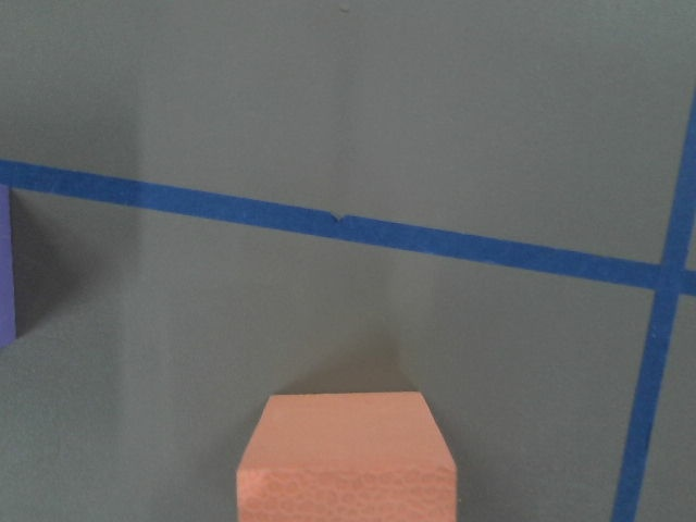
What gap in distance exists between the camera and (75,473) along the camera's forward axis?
199mm

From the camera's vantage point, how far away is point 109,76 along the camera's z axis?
0.189 metres

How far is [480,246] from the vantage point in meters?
0.197

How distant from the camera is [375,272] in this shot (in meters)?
0.196

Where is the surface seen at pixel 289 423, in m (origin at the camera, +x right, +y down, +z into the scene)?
(-0.020, 0.054, 0.170)

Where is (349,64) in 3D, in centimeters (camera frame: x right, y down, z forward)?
(0.1, -7.5, 19.0)

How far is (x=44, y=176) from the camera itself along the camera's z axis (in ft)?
0.628

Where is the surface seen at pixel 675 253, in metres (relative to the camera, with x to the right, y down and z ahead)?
(0.129, -0.004, 0.198)

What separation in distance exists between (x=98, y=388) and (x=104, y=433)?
18 mm

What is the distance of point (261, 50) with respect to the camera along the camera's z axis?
18.9 centimetres

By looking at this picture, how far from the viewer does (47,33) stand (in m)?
0.187

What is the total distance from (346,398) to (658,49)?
0.179 meters

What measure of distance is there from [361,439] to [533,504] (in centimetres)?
9.6

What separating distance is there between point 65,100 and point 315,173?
0.320 ft

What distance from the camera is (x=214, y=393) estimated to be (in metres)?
0.198

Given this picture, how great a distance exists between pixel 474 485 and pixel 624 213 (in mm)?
123

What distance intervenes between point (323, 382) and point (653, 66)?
0.176m

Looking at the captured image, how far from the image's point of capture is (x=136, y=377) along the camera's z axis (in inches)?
7.77
